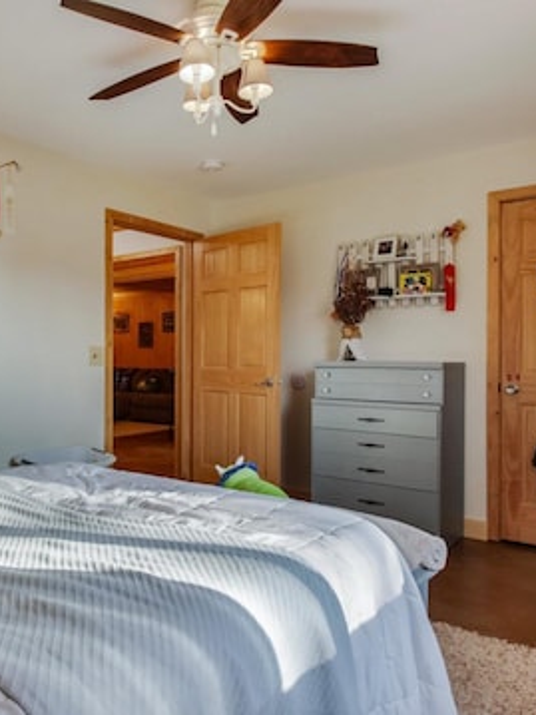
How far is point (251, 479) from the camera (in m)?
2.40
